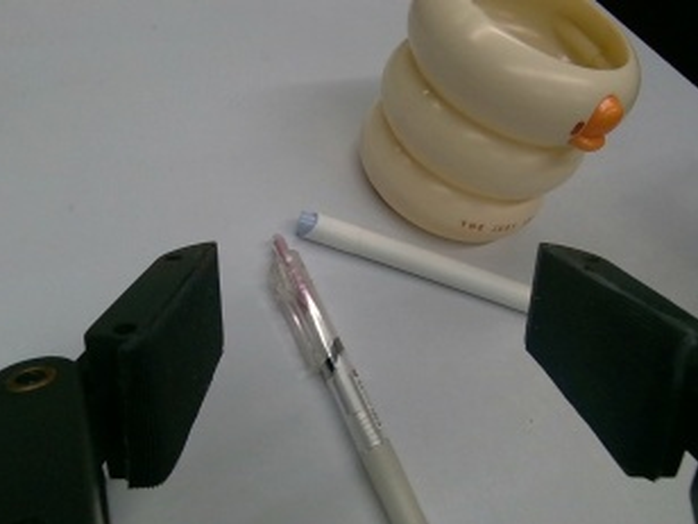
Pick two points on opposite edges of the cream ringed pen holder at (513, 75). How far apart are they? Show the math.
Physical size ≈ 11.2 cm
Opposite edges: (365, 121), (619, 121)
Size in pixels = 619 - 365 = 254 px
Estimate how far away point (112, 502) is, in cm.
14.5
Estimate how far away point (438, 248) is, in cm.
24.5
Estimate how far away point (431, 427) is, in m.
0.19
